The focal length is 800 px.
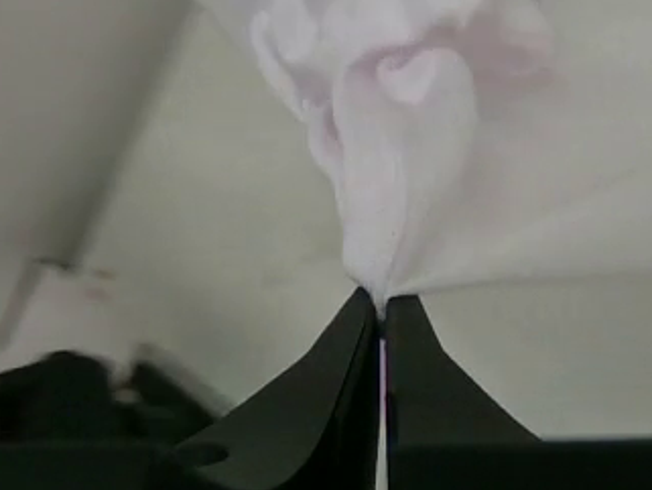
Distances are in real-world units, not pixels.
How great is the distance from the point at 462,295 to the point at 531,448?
1.435 ft

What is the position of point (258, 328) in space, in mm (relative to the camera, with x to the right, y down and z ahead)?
(-45, 57, 570)

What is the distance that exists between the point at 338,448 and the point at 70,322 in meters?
0.689

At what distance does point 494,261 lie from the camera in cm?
44.4

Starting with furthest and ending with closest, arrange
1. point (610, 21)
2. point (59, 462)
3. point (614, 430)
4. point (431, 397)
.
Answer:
point (610, 21)
point (614, 430)
point (431, 397)
point (59, 462)

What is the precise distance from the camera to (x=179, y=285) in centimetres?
64.2

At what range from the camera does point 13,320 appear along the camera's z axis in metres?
0.811

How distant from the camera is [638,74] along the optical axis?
0.414 metres

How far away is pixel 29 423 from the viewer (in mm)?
474

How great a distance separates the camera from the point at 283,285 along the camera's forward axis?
0.566m

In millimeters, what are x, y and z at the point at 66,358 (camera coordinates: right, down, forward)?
(-155, 68, 505)

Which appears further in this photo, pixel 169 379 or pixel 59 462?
pixel 169 379

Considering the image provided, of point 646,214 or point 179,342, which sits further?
point 179,342

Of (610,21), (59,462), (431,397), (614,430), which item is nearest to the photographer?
(59,462)

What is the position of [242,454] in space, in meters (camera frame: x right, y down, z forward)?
(-0.008, 0.019, 0.076)

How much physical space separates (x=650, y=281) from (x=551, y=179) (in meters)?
0.079

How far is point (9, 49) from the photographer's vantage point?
73.8cm

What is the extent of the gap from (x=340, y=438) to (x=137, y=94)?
2.487 feet

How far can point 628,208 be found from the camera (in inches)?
15.89

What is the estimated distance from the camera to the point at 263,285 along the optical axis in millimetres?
578

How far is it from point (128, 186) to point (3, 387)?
27.5cm

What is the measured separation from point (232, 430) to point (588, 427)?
13.74 inches

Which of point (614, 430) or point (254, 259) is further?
point (254, 259)
